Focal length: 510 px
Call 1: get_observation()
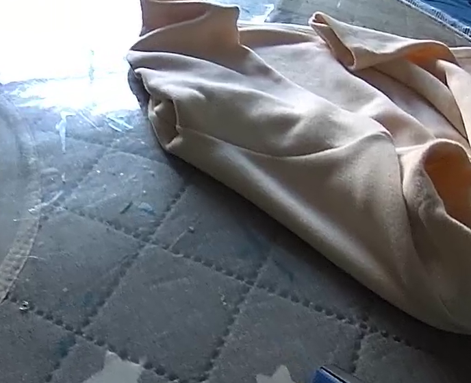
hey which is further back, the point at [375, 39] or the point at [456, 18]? point at [456, 18]
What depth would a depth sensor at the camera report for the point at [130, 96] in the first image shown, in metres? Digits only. 0.332
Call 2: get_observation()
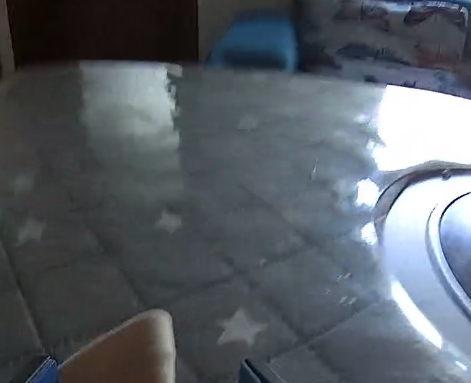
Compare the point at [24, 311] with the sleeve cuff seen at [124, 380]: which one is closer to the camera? sleeve cuff seen at [124, 380]
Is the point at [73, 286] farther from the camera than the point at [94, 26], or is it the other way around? point at [94, 26]
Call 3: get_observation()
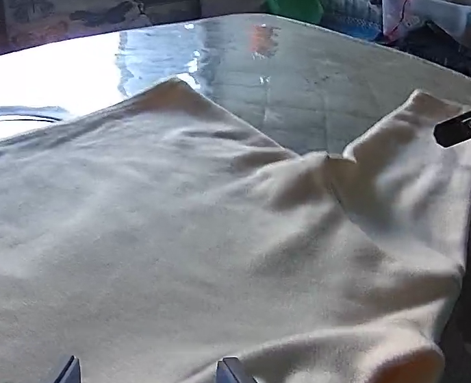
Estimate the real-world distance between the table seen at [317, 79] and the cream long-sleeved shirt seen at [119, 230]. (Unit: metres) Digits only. 0.350
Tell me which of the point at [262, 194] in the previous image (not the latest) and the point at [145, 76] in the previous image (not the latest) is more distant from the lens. point at [145, 76] in the previous image (not the latest)
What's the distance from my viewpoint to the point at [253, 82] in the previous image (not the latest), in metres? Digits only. 0.589
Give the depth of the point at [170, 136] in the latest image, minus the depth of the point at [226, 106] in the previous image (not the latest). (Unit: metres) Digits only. -0.132
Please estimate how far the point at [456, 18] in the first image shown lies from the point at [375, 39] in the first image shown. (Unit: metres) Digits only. 1.463
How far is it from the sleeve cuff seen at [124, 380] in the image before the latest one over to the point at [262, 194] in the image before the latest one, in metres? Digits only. 0.208
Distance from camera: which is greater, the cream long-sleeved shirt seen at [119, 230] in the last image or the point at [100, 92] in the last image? point at [100, 92] in the last image
